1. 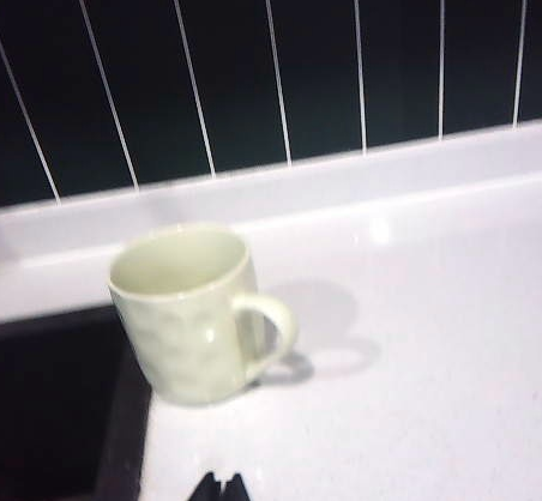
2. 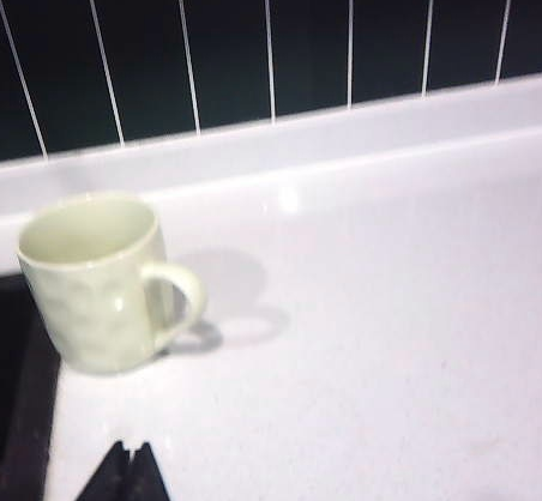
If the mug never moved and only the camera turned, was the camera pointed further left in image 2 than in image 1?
no
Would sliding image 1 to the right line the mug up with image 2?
no
